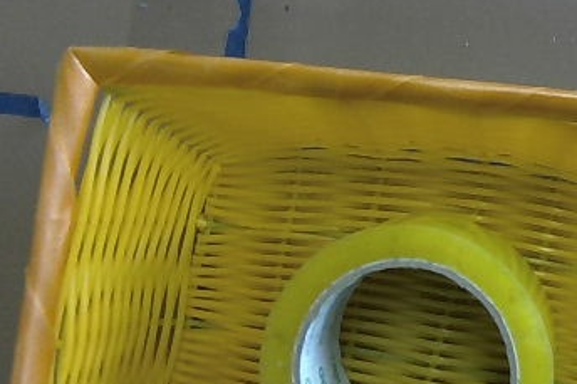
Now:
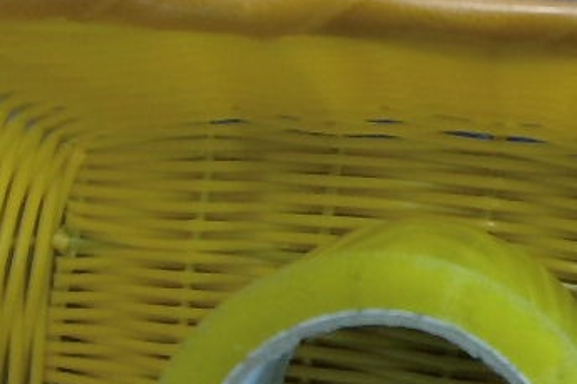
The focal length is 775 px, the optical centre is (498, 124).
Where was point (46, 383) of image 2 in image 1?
[186, 316]
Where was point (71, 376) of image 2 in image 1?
[203, 312]
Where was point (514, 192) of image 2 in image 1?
[493, 197]
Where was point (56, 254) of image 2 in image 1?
[197, 231]
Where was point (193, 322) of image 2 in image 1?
[286, 276]
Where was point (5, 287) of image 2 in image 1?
[168, 251]
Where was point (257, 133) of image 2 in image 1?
[330, 156]
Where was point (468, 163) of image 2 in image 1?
[464, 178]
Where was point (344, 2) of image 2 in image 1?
[393, 83]
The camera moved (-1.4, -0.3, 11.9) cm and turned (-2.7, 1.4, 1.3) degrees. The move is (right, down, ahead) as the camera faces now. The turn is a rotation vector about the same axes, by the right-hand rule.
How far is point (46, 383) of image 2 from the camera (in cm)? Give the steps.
Same point in image 1: (186, 316)
Lens distortion: small
With the camera's turn undone = (186, 316) rotated by (2.7, -1.4, -1.3) degrees = (171, 287)
Parallax in x = 171 - 46 = 125 px
Pixels from centre = 171 - 498 = -327 px
Depth = (focal length * move right - pixels from centre * move ahead) / parallax = (775 * (-1.4) - (-327) * 11.9) / 125 = (-1085 - (-3891.3)) / 125 = 2806.3 / 125 = 22.5 cm
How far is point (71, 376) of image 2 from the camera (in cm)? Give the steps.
Same point in image 1: (203, 312)
Lens distortion: small
With the camera's turn undone = (203, 312) rotated by (2.7, -1.4, -1.3) degrees = (188, 282)
Parallax in x = 188 - 71 = 117 px
Pixels from centre = 188 - 498 = -310 px
Depth = (focal length * move right - pixels from centre * move ahead) / parallax = (775 * (-1.4) - (-310) * 11.9) / 117 = (-1085 - (-3689)) / 117 = 2604 / 117 = 22.3 cm
